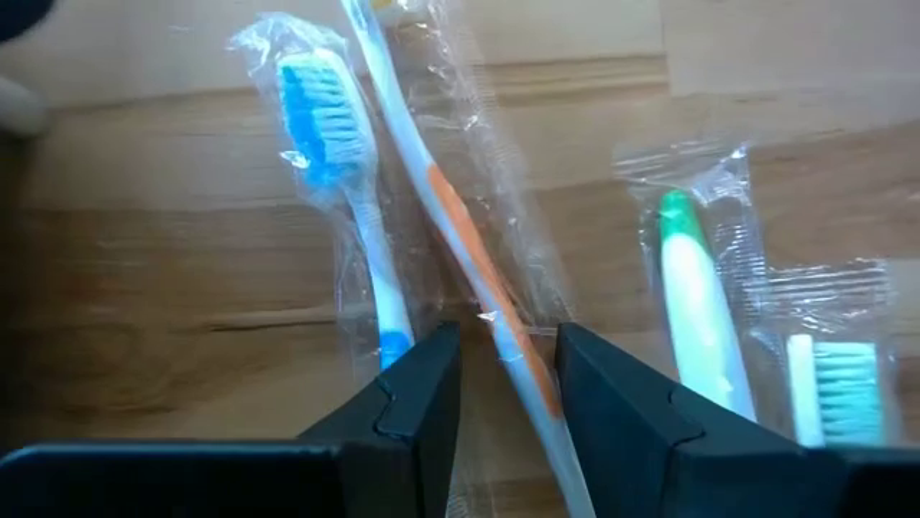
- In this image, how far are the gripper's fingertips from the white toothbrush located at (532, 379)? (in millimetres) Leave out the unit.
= 10
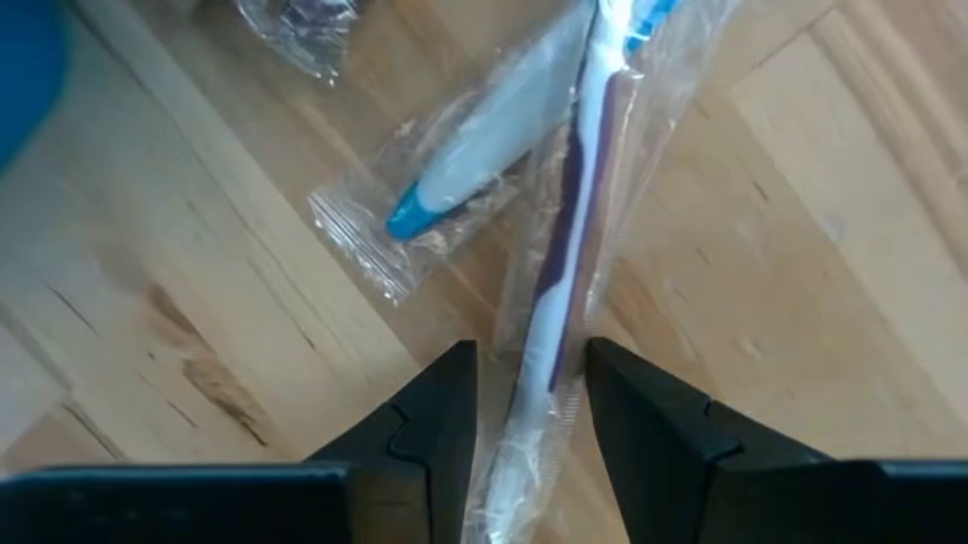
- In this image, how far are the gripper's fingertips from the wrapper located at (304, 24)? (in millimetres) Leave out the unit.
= 87
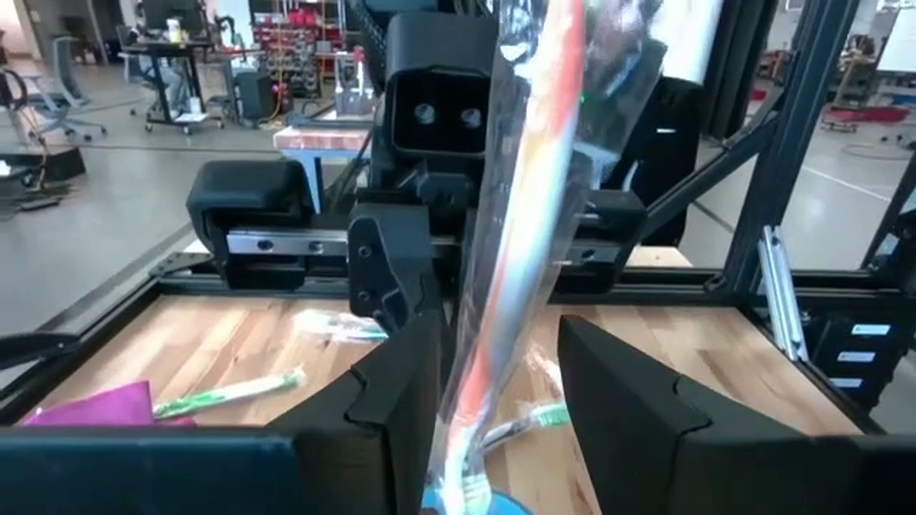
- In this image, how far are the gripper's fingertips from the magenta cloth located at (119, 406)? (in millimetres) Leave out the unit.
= 410
